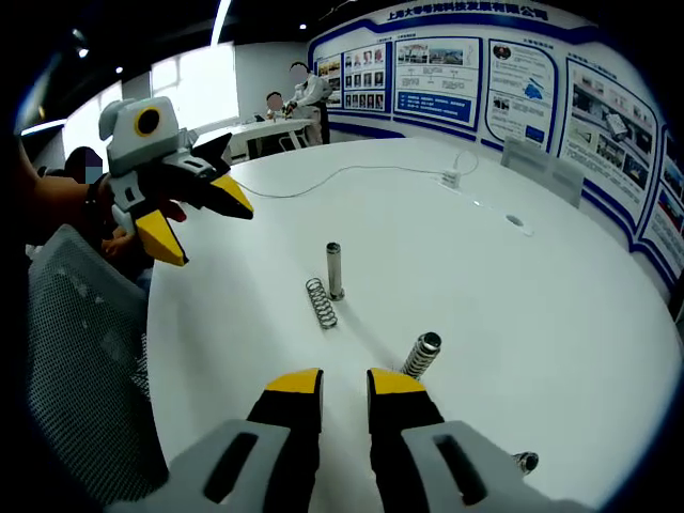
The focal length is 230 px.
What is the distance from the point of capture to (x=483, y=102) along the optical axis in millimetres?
1402

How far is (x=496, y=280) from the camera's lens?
0.230 m

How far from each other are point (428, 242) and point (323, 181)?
27.5 cm

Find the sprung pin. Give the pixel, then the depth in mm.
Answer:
[420,353], 118 mm

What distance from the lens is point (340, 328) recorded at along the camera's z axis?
19.0cm

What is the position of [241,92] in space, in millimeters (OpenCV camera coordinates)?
(-1984, -3247, 2987)

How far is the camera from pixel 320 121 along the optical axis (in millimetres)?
2265

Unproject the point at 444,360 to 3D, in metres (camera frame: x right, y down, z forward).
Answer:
(0.081, 0.080, 0.162)

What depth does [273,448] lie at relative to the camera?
0.044m

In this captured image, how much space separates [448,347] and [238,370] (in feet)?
0.581

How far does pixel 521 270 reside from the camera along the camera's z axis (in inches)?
9.53

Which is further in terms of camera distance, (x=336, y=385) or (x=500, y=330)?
(x=500, y=330)

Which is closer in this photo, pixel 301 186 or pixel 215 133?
pixel 301 186

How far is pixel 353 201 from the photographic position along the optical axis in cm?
37.7

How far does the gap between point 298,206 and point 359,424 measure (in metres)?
0.328

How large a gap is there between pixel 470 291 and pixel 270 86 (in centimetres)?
489.6

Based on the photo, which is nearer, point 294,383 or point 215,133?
point 294,383

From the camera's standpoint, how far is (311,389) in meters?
0.083

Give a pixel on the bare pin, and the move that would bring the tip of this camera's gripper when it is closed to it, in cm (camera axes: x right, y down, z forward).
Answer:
[335,269], offset (-1.3, -5.7, 6.5)
